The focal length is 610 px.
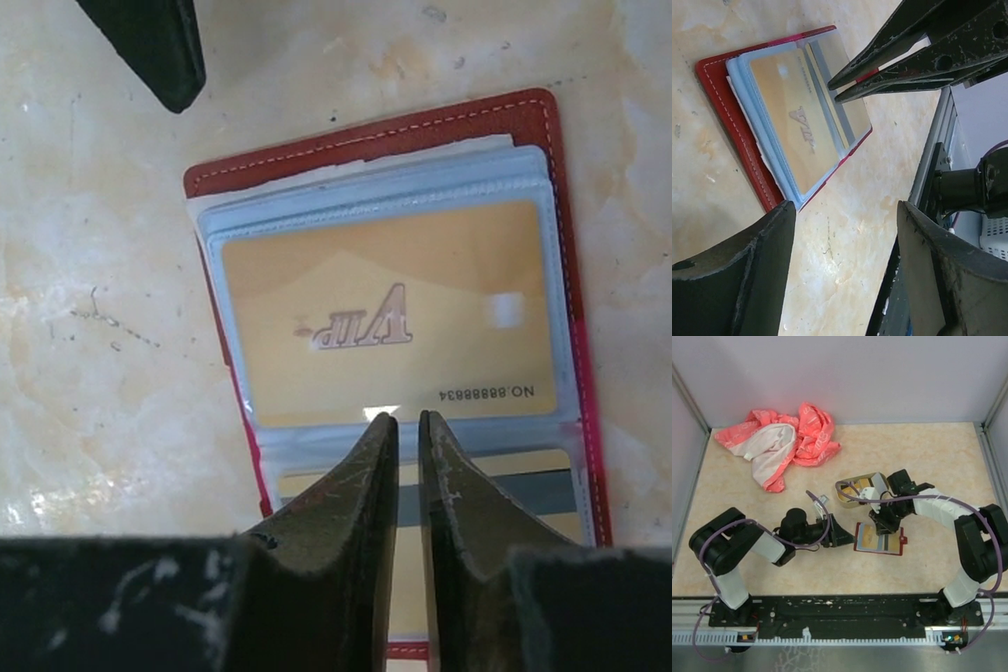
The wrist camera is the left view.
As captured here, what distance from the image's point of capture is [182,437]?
8.05 inches

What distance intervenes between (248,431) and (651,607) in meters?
0.168

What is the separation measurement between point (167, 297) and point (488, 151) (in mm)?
106

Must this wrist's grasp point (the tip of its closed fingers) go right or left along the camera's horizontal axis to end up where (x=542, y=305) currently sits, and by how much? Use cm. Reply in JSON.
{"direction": "right", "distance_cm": 3.2}

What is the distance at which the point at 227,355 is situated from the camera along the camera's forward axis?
19.1cm

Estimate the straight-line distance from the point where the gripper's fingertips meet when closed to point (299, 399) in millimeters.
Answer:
38

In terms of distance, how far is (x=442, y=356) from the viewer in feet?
0.509

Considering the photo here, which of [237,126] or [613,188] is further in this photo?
[237,126]

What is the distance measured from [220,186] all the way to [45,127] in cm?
6.1

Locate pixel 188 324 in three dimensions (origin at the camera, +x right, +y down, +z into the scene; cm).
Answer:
(-4.4, -0.4, 19.3)

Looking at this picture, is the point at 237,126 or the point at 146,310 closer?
the point at 237,126

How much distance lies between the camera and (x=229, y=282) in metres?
0.173

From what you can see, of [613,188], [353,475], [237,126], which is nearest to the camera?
[353,475]

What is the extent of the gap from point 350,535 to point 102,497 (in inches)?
6.71

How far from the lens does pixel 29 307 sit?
0.213m

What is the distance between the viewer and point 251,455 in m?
0.197

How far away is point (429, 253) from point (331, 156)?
0.038 m

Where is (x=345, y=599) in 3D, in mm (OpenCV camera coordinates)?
(1, 28, 65)

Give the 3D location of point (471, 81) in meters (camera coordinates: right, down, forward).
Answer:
(0.034, -0.064, 0.148)

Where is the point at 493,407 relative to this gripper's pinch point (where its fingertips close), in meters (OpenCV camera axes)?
(0.023, -0.003, 0.006)

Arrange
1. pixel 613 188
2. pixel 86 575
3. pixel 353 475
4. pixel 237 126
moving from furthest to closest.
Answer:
pixel 237 126, pixel 613 188, pixel 353 475, pixel 86 575

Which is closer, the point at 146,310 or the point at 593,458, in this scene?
the point at 593,458

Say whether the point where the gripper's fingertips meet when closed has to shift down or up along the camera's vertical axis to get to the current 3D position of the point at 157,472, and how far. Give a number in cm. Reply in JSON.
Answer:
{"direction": "down", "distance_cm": 2.4}

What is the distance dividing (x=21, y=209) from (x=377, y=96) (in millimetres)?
120

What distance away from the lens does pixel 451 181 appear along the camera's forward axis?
14.5 cm

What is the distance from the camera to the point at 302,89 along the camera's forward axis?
0.538 ft

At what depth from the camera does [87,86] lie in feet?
0.611
